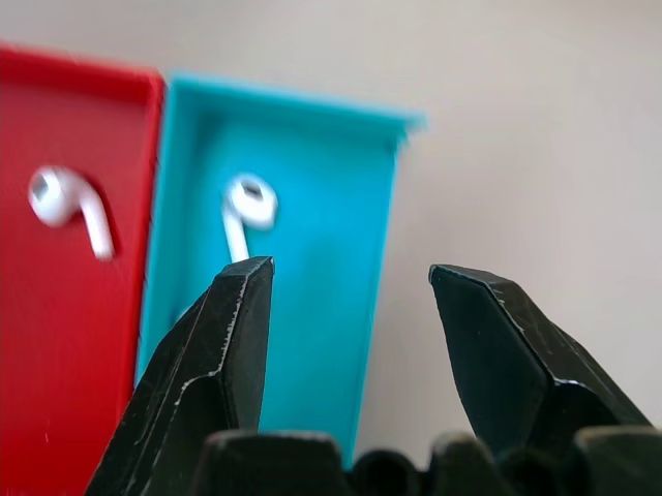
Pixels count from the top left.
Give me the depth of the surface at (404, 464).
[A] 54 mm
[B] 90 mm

[A]

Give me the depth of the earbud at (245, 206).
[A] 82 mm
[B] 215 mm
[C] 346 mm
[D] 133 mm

[D]

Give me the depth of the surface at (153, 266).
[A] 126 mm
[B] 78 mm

[A]

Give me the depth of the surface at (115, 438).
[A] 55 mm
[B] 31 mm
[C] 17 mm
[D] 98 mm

[A]

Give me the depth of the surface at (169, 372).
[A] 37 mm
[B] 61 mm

[B]

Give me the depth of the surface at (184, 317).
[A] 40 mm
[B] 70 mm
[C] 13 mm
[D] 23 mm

[B]

